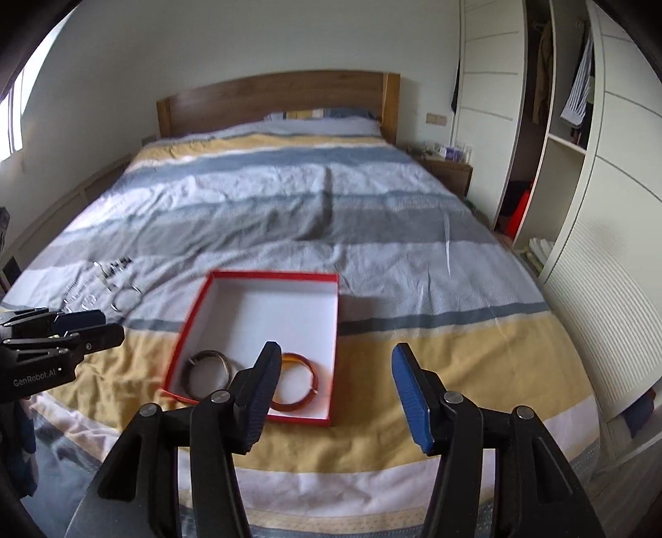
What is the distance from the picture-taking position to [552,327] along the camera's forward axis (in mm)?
313

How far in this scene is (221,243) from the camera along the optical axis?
1.609 feet

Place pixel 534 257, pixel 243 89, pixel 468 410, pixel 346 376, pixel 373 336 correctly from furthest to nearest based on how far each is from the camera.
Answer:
pixel 243 89, pixel 534 257, pixel 373 336, pixel 346 376, pixel 468 410

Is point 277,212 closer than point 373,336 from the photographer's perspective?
No

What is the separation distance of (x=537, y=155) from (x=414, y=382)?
1679 millimetres

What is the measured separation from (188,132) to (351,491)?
86.30 inches

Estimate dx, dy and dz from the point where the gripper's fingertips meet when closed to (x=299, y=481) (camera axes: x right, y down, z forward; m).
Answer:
(-0.037, 0.157, 0.060)

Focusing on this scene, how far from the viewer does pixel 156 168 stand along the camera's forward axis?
3.534 feet

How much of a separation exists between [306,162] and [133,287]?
2.583 ft

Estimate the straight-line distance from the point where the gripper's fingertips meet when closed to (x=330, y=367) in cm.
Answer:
18.4

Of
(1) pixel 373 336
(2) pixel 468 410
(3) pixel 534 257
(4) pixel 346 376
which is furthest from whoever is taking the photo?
(3) pixel 534 257

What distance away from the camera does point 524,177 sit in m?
1.123

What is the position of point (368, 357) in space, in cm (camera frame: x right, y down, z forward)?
(3.8, 9.3, 30.5)

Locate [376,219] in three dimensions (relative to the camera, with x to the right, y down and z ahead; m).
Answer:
(0.089, -0.140, 0.558)

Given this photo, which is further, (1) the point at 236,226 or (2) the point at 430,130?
(2) the point at 430,130

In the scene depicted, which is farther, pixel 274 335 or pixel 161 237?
pixel 161 237

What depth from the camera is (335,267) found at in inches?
16.79

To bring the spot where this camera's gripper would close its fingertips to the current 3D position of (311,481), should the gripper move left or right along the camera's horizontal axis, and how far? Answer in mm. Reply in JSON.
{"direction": "left", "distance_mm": 26}

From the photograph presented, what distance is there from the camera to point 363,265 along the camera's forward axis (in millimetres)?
433

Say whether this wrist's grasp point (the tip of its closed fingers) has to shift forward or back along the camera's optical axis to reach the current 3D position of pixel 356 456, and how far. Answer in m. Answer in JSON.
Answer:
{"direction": "forward", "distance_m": 0.088}

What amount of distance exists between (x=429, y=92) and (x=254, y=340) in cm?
203.4

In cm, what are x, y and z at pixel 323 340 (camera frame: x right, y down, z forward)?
(-1.8, 7.7, 32.9)

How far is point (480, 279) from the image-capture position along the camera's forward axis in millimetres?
401

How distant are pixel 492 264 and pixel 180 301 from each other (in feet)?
1.899

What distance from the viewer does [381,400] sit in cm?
26.3

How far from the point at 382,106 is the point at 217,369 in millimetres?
1868

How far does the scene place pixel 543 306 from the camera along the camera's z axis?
1.149 ft
